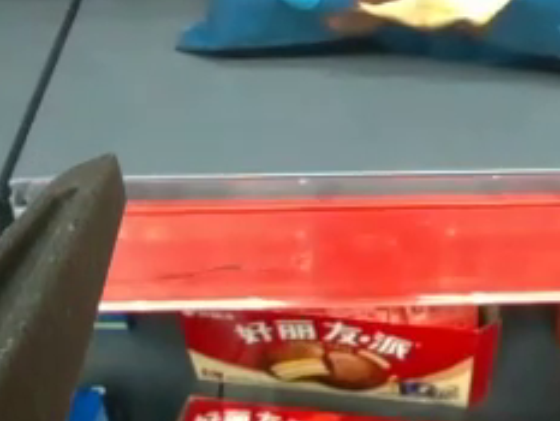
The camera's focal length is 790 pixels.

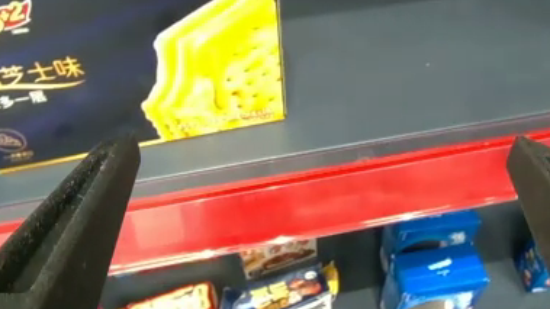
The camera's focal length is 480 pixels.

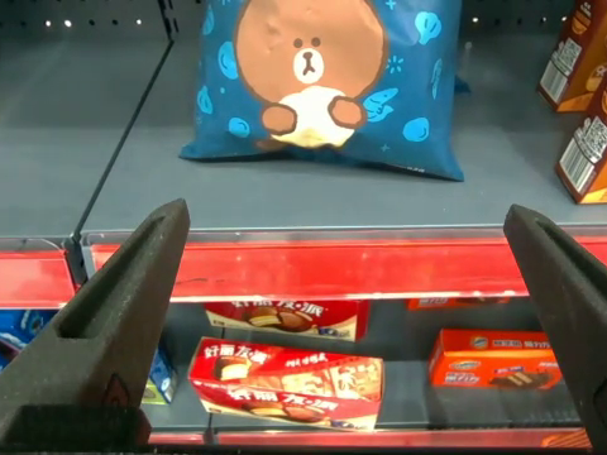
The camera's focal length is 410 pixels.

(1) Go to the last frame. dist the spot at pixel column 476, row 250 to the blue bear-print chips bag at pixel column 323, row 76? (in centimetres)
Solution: 14.7 cm
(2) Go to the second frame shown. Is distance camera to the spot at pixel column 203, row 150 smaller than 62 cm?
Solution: Yes
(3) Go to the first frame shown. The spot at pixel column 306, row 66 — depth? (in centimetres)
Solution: That's 31.7 cm.
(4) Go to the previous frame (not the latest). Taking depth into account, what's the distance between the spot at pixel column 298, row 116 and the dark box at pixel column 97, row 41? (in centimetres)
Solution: I'd say 11.4 cm.
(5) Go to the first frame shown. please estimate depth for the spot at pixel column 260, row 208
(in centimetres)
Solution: About 28.2 cm.
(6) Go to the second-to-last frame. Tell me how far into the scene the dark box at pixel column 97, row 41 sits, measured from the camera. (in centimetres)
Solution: I'd estimate 21.6 cm.
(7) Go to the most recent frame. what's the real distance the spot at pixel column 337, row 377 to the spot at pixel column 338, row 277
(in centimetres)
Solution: Around 27.7 cm, point to point.
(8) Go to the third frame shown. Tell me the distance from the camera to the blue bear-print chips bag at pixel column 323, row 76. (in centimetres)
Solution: I'd estimate 24.5 cm.
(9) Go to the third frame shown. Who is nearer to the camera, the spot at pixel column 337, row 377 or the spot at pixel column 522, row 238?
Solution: Pretty sure it's the spot at pixel column 522, row 238.
